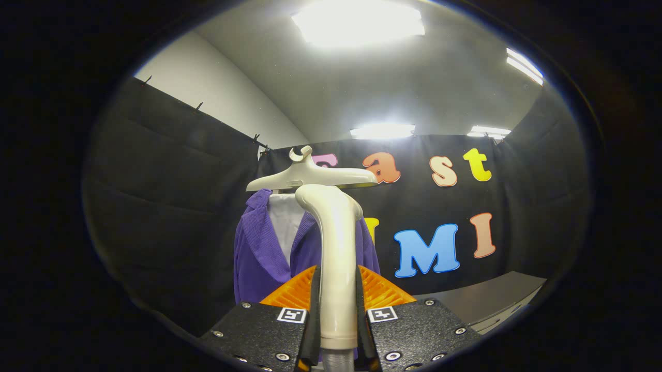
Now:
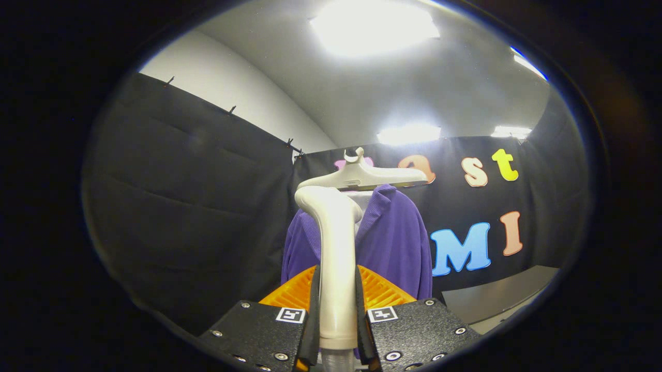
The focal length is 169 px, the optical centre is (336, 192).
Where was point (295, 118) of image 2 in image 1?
[267, 112]
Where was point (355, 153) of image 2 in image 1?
[300, 152]
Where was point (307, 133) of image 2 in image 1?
[276, 128]
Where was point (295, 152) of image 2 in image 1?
[261, 147]
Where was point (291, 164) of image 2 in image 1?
[256, 160]
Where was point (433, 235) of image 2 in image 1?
[397, 236]
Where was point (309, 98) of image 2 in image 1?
[283, 92]
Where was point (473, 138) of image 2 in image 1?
[445, 137]
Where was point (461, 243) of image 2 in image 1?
[427, 244]
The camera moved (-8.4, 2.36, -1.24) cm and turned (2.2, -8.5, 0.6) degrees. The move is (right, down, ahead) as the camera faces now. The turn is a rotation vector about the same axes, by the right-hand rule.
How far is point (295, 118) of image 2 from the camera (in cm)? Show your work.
In image 1: (267, 112)
Lens distortion: too large to triangulate
Estimated depth: about 221.4 cm
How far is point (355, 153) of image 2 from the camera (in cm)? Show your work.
In image 1: (300, 152)
Lens distortion: too large to triangulate
Estimated depth: about 50.0 cm
